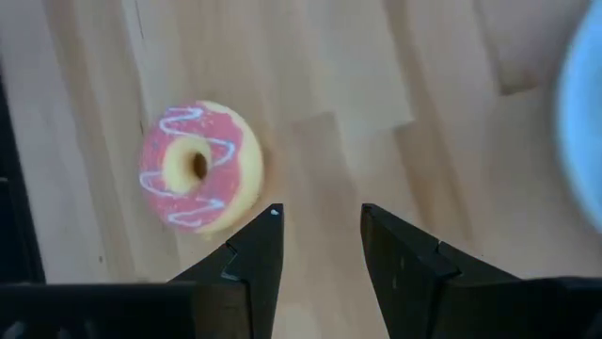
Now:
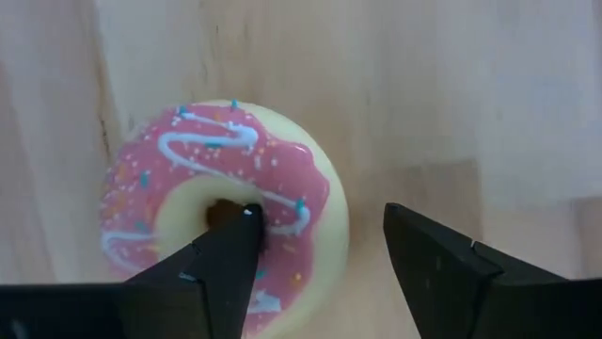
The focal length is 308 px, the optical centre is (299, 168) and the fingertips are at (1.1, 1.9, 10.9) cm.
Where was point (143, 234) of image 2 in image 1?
[157, 172]
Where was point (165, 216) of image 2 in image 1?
[165, 160]
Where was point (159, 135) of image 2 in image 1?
[160, 118]
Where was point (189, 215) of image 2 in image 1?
[176, 159]
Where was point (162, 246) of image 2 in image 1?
[166, 177]
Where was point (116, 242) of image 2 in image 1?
[145, 178]
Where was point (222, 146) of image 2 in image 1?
[187, 119]
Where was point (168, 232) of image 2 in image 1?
[168, 169]
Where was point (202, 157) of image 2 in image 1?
[179, 127]
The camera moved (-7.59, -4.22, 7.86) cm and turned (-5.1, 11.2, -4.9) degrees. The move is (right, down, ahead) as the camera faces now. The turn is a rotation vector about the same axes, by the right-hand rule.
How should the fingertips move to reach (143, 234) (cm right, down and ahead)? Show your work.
Match in image 1: (157, 172)
Lens distortion: small
Corrected for the turn = (157, 172) rotated by (5.1, -11.2, 4.9) degrees = (76, 127)
Disparity in y = 127 − 234 = -107 px
Pixels from centre = 127 − 168 = -41 px
Depth = (focal length × move down − pixels from centre × move ahead) / disparity = (308 × (-4.22) − (-41) × 7.86) / (-107) = (-1299.76 − (-322.26)) / (-107) = -977.5 / (-107) = 9.1 cm
Right of the camera = (x − centre x) × depth / focal length = (143 − 299) × 9.1 / 308 = -4.6 cm
Down from the camera = (y − centre y) × depth / focal length = (234 − 168) × 9.1 / 308 = 2.0 cm
Offset = (right, down, depth) − fingertips = (-4.6, 2.0, 9.1) − (1.1, 1.9, 10.9) = (-5.7, 0.1, -1.8) cm
Between the fingers? no
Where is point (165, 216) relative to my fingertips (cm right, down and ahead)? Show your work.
Match in image 1: (165, 160)
Lens distortion: small
Corrected for the turn = (165, 160) rotated by (5.1, -11.2, 4.9) degrees = (87, 114)
Disparity in y = 114 − 216 = -102 px
Pixels from centre = 114 − 168 = -54 px
Depth = (focal length × move down − pixels from centre × move ahead) / disparity = (308 × (-4.22) − (-54) × 7.86) / (-102) = (-1299.76 − (-424.44)) / (-102) = -875.32 / (-102) = 8.6 cm
Right of the camera = (x − centre x) × depth / focal length = (165 − 299) × 8.6 / 308 = -3.7 cm
Down from the camera = (y − centre y) × depth / focal length = (216 − 168) × 8.6 / 308 = 1.3 cm
Offset = (right, down, depth) − fingertips = (-3.7, 1.3, 8.6) − (1.1, 1.9, 10.9) = (-4.8, -0.6, -2.3) cm
Between the fingers? maybe
